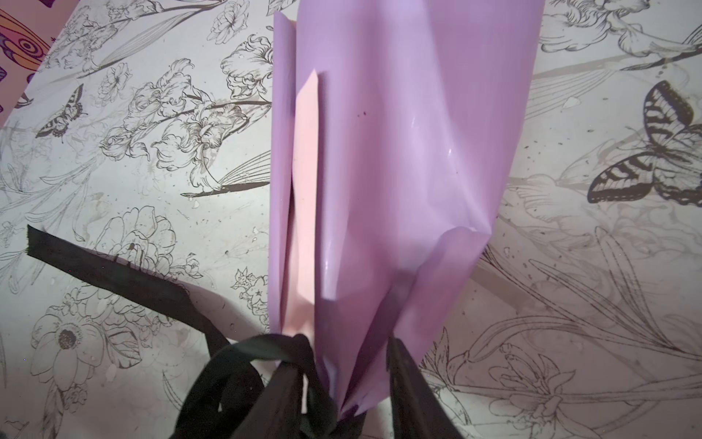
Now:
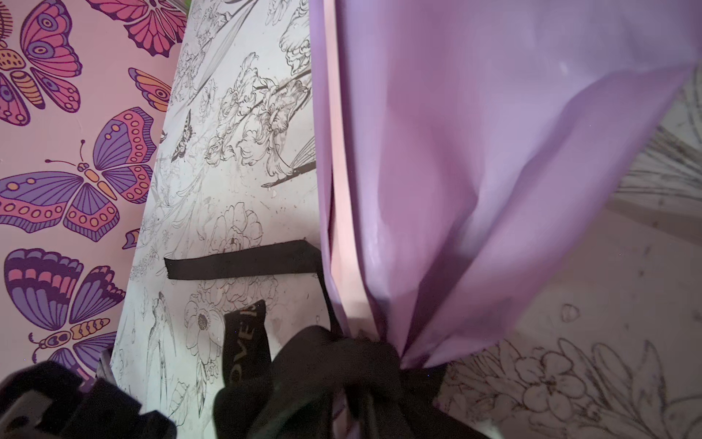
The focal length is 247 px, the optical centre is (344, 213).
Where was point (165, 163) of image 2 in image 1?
[22, 136]
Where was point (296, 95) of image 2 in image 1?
[233, 119]
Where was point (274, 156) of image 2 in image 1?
[201, 168]
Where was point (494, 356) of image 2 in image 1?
hidden
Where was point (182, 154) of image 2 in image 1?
[60, 132]
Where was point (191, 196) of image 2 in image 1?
[68, 186]
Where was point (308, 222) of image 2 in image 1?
[232, 237]
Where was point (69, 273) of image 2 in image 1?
out of view
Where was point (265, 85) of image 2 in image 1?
[199, 96]
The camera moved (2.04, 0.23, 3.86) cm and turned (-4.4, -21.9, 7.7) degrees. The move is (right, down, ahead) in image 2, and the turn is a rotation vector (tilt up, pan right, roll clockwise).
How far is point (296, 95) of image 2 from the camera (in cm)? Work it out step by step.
Same point in image 1: (233, 119)
Lens distortion: small, but non-square pixels can throw off triangulation
Estimated depth ≈ 22.9 cm
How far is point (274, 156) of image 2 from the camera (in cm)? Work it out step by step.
Same point in image 1: (201, 168)
Lens distortion: small
With the camera's turn undone = (201, 168) rotated by (4.4, 21.9, -7.7) degrees = (302, 167)
Parallax in x = 302 − 274 = 28 px
Pixels from centre = 302 − 344 = -42 px
Depth = (focal length × move right − pixels from centre × move ahead) ÷ parallax = (247 × 2.04 − (-42) × 3.86) ÷ 28 = (503.88 − (-162.12)) ÷ 28 = 666 ÷ 28 = 23.8 cm
